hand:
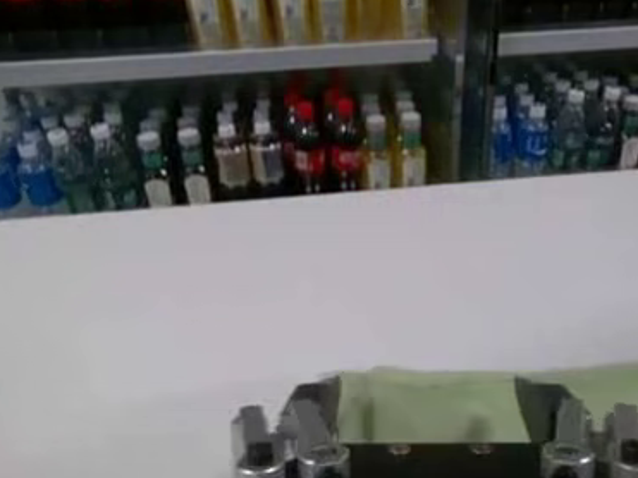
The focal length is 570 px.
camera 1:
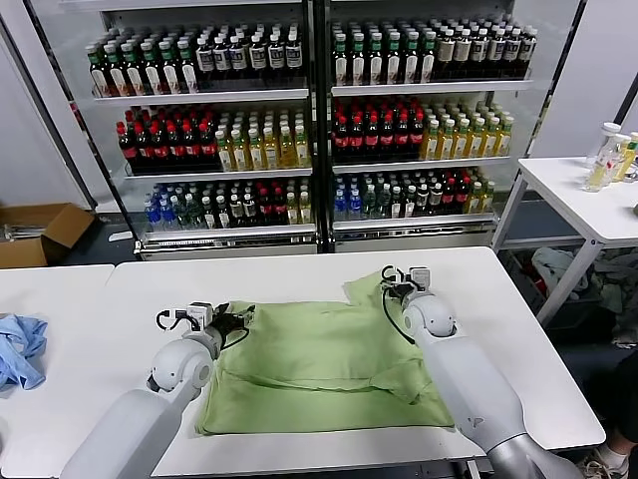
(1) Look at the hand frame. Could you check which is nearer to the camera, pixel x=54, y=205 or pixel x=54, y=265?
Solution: Pixel x=54, y=265
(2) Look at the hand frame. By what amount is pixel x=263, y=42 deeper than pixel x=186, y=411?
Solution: 781 mm
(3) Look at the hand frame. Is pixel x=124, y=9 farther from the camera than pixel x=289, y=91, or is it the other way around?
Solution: Pixel x=289, y=91
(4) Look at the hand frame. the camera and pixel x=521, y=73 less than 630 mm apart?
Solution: No
